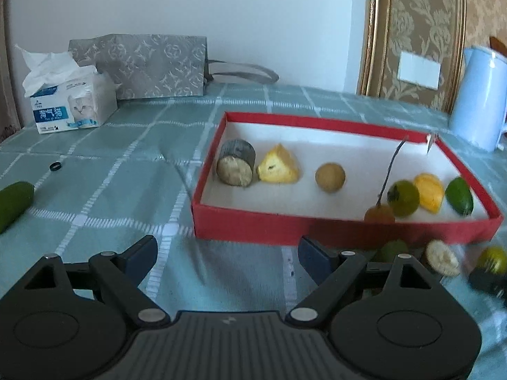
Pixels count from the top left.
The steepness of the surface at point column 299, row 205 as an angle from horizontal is 1 degree.
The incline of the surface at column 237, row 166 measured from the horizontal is 83 degrees.
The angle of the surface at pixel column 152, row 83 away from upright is 29 degrees.
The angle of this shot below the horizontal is 37 degrees.
